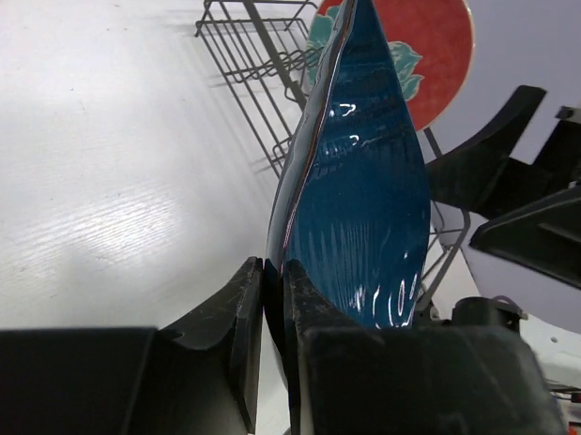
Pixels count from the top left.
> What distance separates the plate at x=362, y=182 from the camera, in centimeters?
approximately 19.2 cm
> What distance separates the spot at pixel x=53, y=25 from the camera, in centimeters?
approximately 31.0 cm
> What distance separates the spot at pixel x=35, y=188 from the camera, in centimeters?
approximately 26.7 cm
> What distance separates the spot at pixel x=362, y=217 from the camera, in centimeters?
approximately 19.3 cm
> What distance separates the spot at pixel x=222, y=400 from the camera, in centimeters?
approximately 6.1 cm
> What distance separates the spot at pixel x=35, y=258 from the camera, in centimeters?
approximately 25.5 cm
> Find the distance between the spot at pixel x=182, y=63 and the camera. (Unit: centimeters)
approximately 39.6 cm
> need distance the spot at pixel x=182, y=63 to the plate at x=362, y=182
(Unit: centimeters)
approximately 29.5 cm
